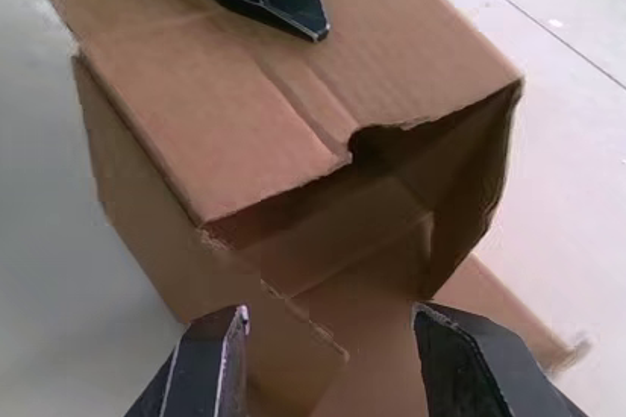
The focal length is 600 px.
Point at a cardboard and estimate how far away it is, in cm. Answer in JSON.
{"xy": [276, 169], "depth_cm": 13.4}
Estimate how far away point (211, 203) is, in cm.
12.7
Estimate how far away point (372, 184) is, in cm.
21.3
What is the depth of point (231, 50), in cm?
15.2
